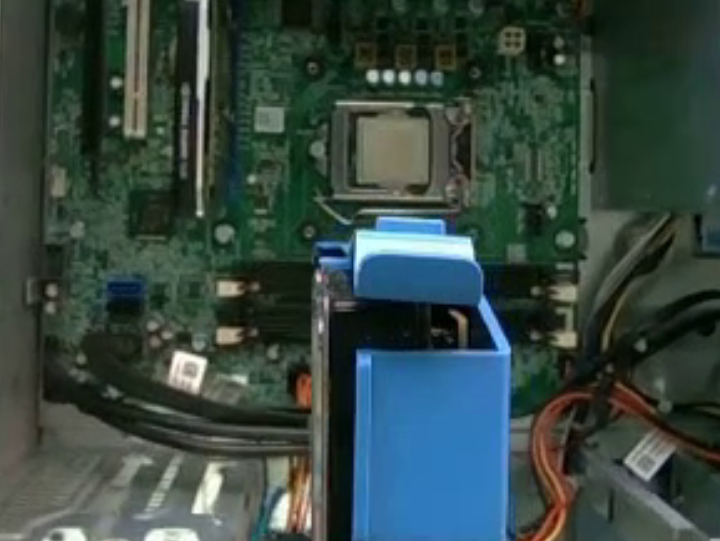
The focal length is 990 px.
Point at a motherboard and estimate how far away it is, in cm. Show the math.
Pixel: (277, 76)
Edge pixels: (50, 126), (580, 136)
Size in pixels = √((580 - 50)² + (136 - 126)²) = 530 px
Physical size ≈ 24.3 cm
Distance = focal length × physical size / size in pixels = 990 × 24.3 / 530 = 45.4 cm
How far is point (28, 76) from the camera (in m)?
0.42
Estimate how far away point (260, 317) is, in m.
0.44
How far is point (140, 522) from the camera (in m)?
0.33
